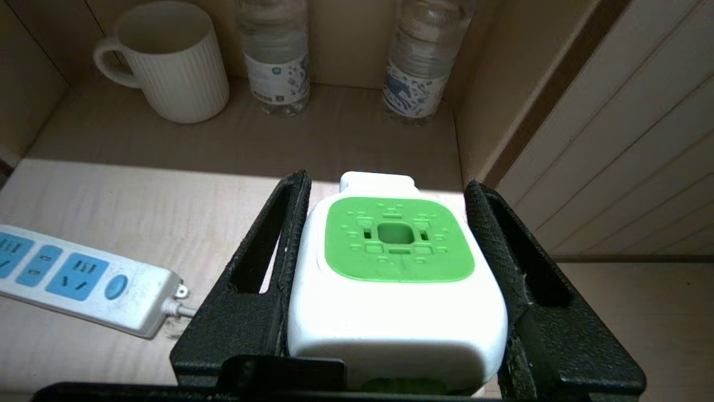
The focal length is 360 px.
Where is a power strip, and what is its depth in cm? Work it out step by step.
Location: (60, 275)
Edge pixels: (83, 318), (102, 251)
Apparent span = √((102 − 83)² + (318 − 251)²) = 70 px
Actual span ≈ 5.2 cm
Distance from the camera = focal length × actual span / apparent span = 360 × 5.2 / 70 = 26.7 cm
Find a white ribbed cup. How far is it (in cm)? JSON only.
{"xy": [164, 39], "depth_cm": 37.5}
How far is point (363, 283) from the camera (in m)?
0.068
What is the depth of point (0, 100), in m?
0.332
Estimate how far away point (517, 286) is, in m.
0.077
